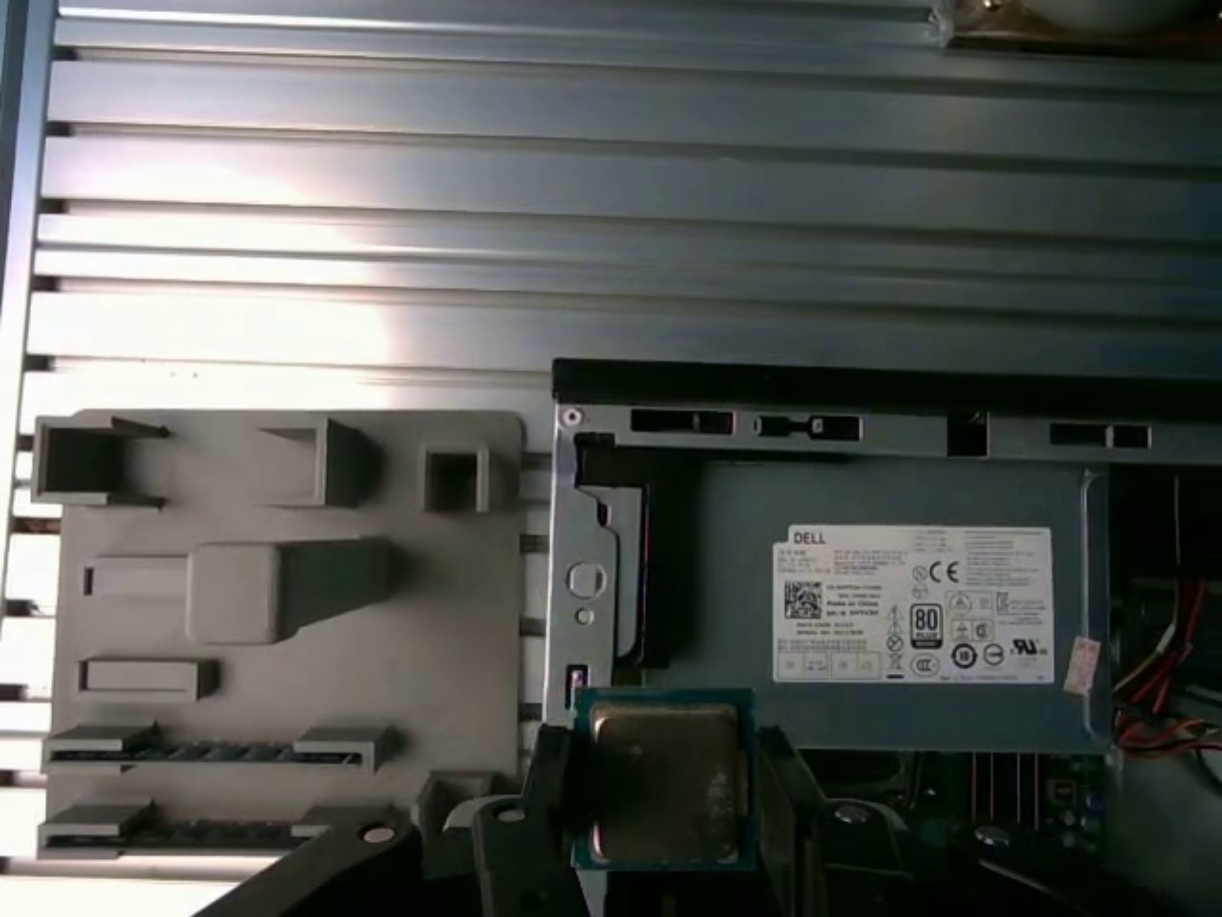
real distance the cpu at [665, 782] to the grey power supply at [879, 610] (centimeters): 9
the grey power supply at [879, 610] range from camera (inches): 8
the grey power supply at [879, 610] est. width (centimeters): 8
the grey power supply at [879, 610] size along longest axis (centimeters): 11
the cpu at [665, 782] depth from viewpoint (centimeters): 15
